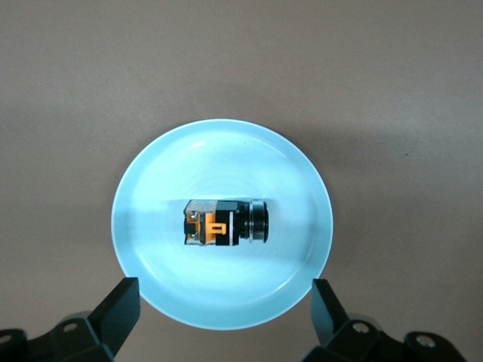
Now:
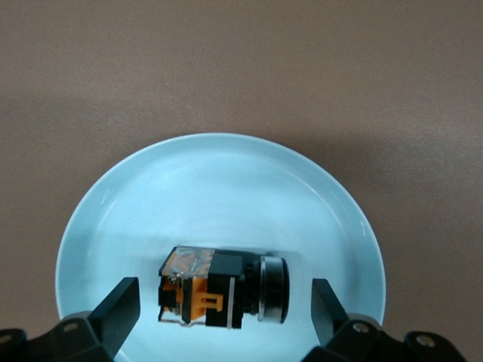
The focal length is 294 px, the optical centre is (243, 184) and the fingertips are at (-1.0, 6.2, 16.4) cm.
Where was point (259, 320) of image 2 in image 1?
[250, 242]
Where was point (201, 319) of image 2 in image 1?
[213, 241]
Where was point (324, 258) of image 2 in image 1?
[294, 203]
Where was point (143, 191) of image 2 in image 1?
[167, 162]
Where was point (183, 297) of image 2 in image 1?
[200, 227]
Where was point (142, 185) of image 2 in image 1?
[166, 158]
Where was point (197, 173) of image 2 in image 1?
[202, 148]
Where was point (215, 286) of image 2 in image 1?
[220, 218]
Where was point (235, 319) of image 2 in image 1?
[235, 239]
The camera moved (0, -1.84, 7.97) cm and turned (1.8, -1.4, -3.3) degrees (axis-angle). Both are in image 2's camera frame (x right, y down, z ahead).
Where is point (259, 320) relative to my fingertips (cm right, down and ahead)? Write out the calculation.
In image 1: (250, 242)
Lens distortion: small
Without the rotation = (250, 242) rotated by (-1.8, 1.4, 3.3) degrees = (254, 252)
Shift in y = 252 - 320 = -68 px
Pixels from centre = 252 - 184 = 68 px
Depth = (focal length * move down - pixels from centre * move ahead) / shift = (294 * (-1.84) - 68 * 7.97) / (-68) = (-540.96 - 541.96) / (-68) = -1082.92 / (-68) = 15.9 cm
Right of the camera = (x - centre x) * depth / focal length = (259 - 243) * 15.9 / 294 = 0.9 cm
Down from the camera = (y - centre y) * depth / focal length = (320 - 184) * 15.9 / 294 = 7.4 cm
From the fingertips = (right, down, depth) - fingertips = (0.9, 7.4, 15.9) - (-1.0, 6.2, 16.4) = (1.9, 1.2, -0.5) cm
Between the fingers? maybe
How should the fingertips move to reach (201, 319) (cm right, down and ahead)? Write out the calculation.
In image 1: (213, 241)
Lens distortion: small
Without the rotation = (213, 241) rotated by (-1.8, 1.4, 3.3) degrees = (217, 249)
Shift in y = 249 - 319 = -70 px
Pixels from centre = 249 - 184 = 65 px
Depth = (focal length * move down - pixels from centre * move ahead) / shift = (294 * (-1.84) - 65 * 7.97) / (-70) = (-540.96 - 518.05) / (-70) = -1059.01 / (-70) = 15.1 cm
Right of the camera = (x - centre x) * depth / focal length = (201 - 243) * 15.1 / 294 = -2.2 cm
Down from the camera = (y - centre y) * depth / focal length = (319 - 184) * 15.1 / 294 = 6.9 cm
From the fingertips = (right, down, depth) - fingertips = (-2.2, 6.9, 15.1) - (-1.0, 6.2, 16.4) = (-1.2, 0.7, -1.3) cm
Between the fingers? yes
